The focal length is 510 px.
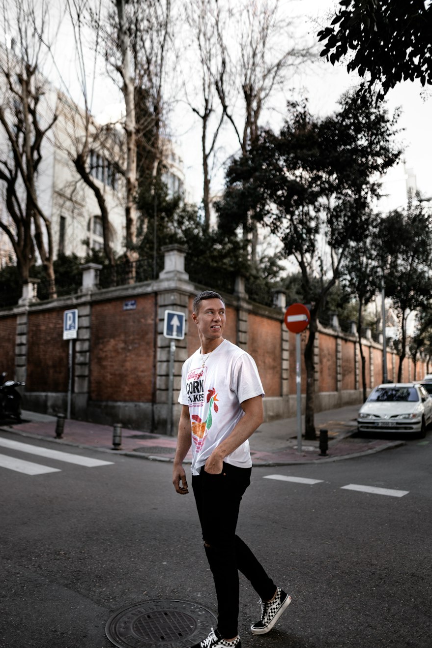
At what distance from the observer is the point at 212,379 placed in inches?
111

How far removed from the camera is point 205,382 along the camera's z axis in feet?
9.35

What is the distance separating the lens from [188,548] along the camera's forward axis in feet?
14.4

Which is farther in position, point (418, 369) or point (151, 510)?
point (418, 369)

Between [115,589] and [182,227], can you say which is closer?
[115,589]

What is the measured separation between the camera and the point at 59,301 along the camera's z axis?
686 inches

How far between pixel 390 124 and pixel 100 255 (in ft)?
50.1

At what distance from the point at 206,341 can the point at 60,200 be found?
3887cm

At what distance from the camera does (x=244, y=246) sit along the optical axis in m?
18.4

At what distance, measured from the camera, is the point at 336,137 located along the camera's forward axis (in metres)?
13.0

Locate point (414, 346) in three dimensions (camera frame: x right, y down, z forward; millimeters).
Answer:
(14977, 1677, 38570)

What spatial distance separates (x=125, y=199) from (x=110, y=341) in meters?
10.4

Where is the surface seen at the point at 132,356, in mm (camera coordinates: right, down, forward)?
(-2431, 960, 14693)

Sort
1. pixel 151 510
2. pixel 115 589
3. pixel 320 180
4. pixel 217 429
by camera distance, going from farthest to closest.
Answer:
pixel 320 180 > pixel 151 510 > pixel 115 589 > pixel 217 429

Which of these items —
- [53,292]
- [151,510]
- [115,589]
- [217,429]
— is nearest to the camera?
[217,429]

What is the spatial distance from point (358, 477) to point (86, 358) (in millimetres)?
10205

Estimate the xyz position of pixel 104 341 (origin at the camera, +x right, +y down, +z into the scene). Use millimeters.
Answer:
(-3430, 548, 15585)

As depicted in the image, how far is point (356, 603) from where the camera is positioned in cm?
335

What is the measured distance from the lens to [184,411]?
3.09 m

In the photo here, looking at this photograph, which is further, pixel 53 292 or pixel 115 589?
pixel 53 292

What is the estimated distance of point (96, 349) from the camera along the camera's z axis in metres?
15.9

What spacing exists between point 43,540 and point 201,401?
2.70 meters

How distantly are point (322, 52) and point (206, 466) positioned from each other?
15.3 feet
